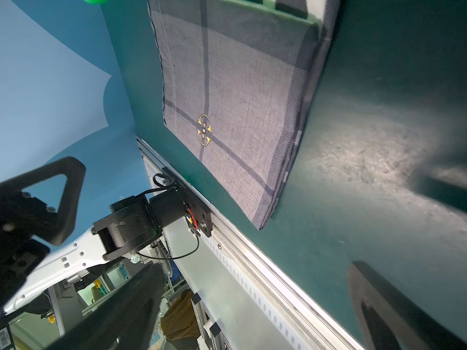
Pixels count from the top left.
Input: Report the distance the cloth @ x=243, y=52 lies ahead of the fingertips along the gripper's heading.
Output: ~12.2cm
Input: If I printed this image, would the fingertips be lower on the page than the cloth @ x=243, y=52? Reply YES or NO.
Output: YES
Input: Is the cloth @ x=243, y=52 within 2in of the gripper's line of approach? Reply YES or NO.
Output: NO
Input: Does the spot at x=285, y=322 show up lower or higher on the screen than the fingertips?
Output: lower
